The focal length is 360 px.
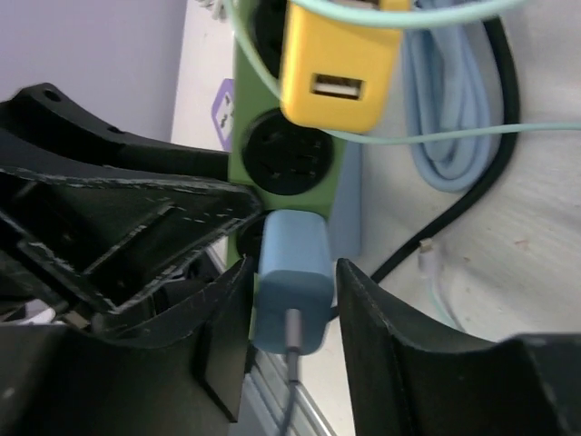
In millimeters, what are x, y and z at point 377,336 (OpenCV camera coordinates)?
(16, 23, 72)

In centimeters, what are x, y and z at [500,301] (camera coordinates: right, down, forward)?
(10.0, 3.8, 17.5)

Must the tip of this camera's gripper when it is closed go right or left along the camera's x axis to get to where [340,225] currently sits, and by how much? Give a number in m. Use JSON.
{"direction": "right", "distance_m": 0.030}

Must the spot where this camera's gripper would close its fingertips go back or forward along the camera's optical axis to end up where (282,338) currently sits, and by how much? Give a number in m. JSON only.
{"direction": "back", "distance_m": 0.021}

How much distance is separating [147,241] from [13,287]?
0.237ft

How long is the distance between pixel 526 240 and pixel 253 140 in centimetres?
13.2

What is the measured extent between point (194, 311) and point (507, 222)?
0.153 m

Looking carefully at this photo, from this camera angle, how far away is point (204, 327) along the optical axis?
0.078 metres

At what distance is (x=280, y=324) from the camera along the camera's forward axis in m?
0.127

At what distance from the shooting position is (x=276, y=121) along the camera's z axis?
0.132 meters

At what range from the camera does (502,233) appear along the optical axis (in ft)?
0.568

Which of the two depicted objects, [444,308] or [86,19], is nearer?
[444,308]

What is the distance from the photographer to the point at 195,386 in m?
0.066

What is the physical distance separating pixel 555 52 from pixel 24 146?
0.221m

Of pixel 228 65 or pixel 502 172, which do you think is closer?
pixel 502 172

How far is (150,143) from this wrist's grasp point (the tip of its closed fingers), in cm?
9.6

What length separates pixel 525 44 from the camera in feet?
0.525

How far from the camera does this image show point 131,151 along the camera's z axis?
6.72 inches

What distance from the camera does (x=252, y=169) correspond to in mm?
142

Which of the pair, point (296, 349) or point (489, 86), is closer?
point (296, 349)

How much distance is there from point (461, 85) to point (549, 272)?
92mm

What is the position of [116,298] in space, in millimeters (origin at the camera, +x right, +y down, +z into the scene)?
(-80, 33, 157)

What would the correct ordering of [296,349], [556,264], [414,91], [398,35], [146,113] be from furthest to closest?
[146,113] → [414,91] → [556,264] → [296,349] → [398,35]

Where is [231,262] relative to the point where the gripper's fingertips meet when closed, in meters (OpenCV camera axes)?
(-0.030, 0.001, 0.019)

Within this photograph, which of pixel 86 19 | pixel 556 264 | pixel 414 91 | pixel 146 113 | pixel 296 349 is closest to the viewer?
pixel 296 349

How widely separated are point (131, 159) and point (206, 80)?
314 millimetres

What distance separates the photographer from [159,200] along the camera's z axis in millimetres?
144
